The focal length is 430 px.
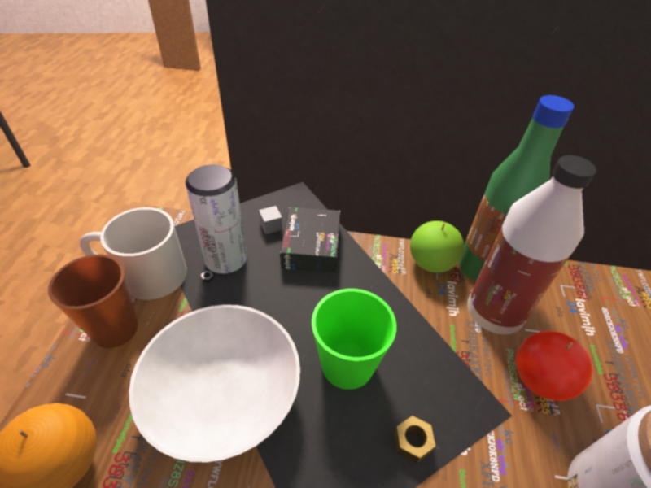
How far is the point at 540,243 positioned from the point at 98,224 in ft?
5.186

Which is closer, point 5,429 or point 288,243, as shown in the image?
point 5,429

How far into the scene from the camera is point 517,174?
436 mm

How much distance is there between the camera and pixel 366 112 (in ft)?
2.815

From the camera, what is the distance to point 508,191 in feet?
1.461

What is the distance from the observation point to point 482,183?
3.075ft

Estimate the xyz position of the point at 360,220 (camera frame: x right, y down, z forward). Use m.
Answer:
(0.087, -0.060, 1.068)

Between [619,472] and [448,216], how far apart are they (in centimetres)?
74.7

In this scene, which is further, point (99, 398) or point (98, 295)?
point (98, 295)

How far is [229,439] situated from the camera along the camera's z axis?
389 mm

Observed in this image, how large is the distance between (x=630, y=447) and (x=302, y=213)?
41.2 cm

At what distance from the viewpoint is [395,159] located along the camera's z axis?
3.041 feet

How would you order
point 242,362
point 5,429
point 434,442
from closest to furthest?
point 5,429, point 434,442, point 242,362

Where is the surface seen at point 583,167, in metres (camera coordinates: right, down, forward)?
(0.218, -0.065, 0.360)

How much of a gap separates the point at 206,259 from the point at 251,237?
0.081 metres

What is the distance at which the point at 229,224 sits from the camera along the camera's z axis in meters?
0.478

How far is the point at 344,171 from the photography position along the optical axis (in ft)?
3.178
